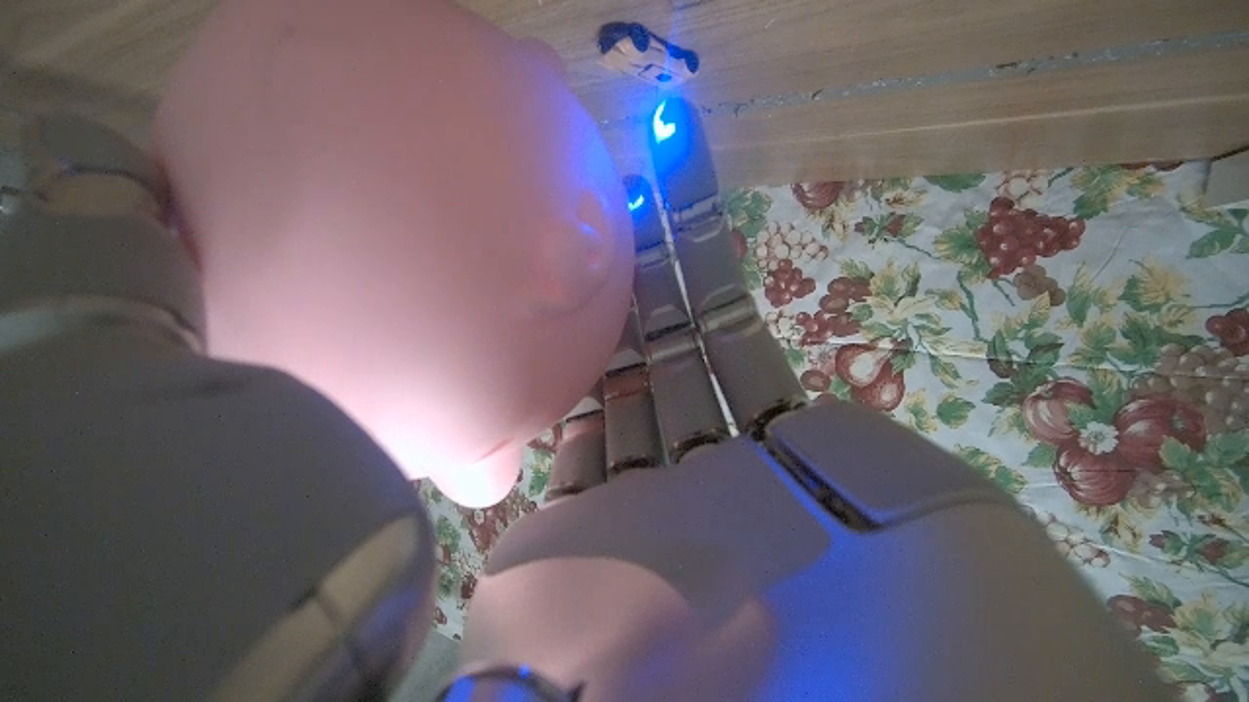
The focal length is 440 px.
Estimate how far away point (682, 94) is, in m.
0.338
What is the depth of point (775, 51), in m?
0.275
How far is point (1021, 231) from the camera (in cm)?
48.6
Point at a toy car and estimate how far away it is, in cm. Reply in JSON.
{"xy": [646, 41], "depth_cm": 26.0}
